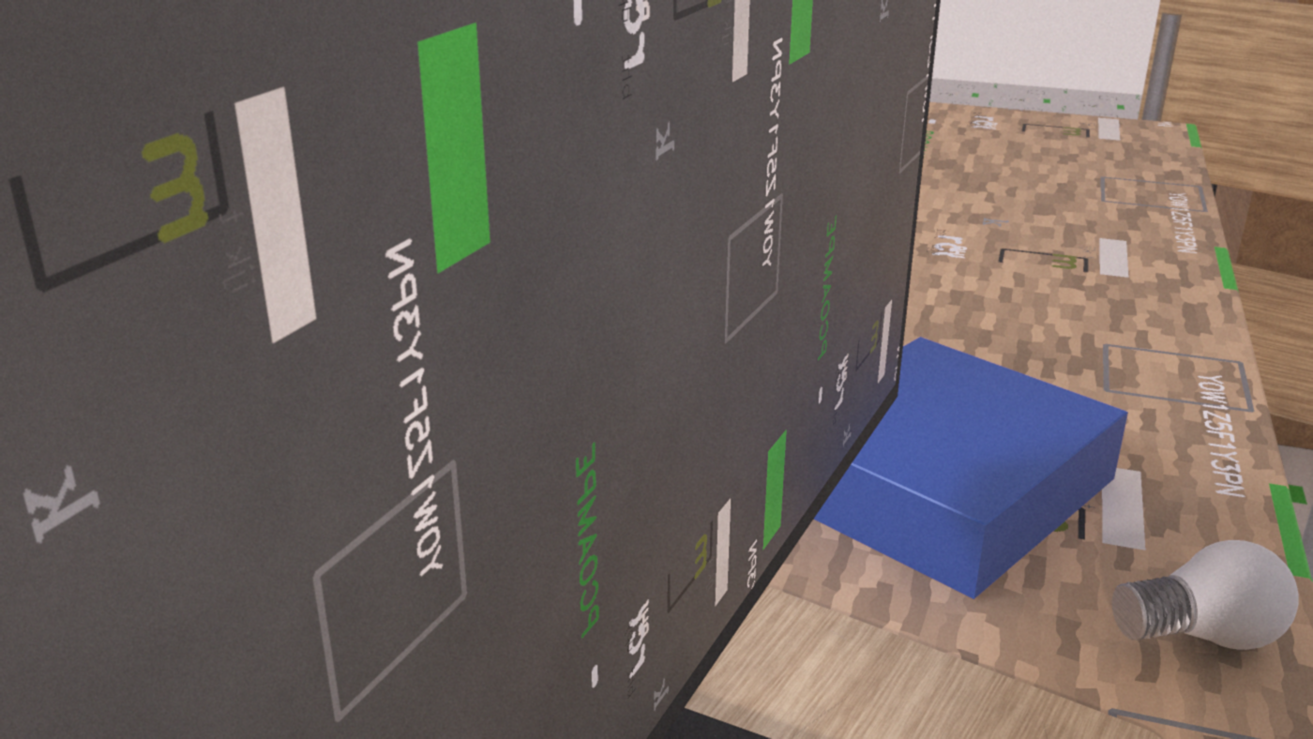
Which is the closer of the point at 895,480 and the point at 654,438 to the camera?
the point at 654,438

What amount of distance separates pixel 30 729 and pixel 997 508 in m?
0.489

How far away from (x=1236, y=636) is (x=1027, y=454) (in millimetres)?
131

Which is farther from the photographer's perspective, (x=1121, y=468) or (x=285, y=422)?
(x=1121, y=468)

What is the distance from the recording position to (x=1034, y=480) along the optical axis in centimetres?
60.4

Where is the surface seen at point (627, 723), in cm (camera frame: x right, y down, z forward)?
(-0.8, 10.1, 34.9)

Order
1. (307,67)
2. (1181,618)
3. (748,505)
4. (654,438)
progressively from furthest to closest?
(1181,618), (748,505), (654,438), (307,67)

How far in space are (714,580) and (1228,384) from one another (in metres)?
0.530

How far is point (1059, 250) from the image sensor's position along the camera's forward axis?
3.236ft

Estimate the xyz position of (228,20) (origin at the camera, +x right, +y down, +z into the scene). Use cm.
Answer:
(-5.6, -4.6, 16.2)

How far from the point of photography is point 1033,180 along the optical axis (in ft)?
3.736

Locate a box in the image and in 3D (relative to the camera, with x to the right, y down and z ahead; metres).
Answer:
(973,467), at (0.158, 0.049, 0.615)

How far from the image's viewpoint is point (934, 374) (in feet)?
2.304

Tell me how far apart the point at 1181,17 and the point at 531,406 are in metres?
1.791

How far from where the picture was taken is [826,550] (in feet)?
2.056

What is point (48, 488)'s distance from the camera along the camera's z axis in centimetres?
15.2

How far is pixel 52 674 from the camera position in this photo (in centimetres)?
15.9

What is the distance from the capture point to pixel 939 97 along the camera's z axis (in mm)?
4447
